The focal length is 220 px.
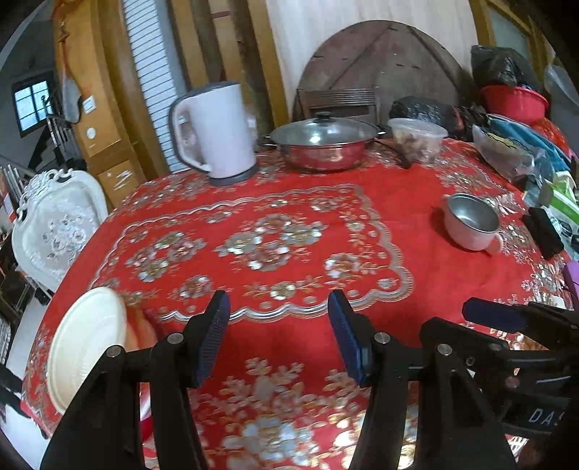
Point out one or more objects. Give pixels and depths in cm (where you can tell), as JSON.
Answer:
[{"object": "red tablecloth", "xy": [297, 231], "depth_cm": 34.7}, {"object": "white bowl", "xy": [85, 347]}]

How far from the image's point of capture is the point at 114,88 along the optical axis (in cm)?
70.7

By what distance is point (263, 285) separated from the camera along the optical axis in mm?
279

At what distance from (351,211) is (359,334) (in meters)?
0.310

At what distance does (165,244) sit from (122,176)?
97.4 cm

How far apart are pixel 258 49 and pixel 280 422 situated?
118.0 centimetres

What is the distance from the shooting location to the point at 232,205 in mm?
447

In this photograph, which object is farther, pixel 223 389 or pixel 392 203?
pixel 392 203

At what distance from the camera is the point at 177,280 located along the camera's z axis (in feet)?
1.017

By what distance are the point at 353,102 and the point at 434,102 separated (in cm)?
38.2

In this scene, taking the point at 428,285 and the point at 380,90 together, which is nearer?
the point at 428,285

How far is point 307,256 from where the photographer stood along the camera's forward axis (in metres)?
0.303

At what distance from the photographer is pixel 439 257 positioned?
252mm

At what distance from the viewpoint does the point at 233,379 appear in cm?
19.0

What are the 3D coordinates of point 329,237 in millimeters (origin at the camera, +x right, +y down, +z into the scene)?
(74, 1, 324)

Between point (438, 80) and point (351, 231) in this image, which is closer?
point (351, 231)

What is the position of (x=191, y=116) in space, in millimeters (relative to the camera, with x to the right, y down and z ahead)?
(-195, -272, 424)

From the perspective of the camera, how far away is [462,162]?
1.482ft
